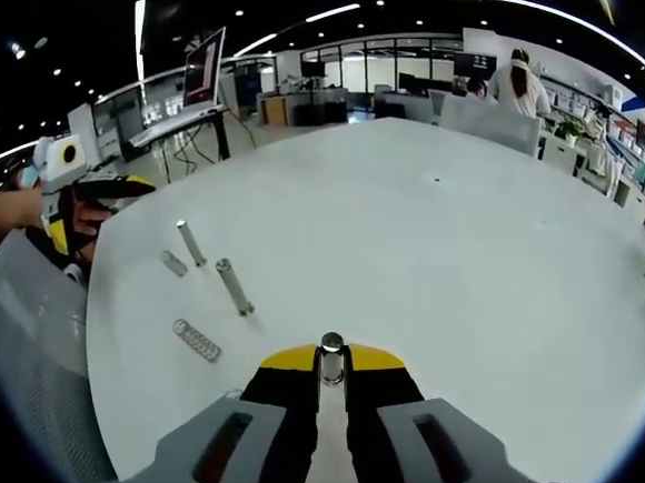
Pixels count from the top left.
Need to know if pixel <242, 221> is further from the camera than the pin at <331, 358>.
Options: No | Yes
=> Yes
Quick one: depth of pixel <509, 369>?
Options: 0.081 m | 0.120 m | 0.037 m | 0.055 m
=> 0.120 m
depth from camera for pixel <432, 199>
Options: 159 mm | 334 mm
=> 334 mm
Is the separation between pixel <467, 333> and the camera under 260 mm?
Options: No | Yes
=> Yes
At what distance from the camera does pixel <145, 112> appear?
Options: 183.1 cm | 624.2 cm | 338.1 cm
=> 338.1 cm
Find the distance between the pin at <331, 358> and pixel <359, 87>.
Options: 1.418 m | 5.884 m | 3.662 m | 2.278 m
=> 5.884 m
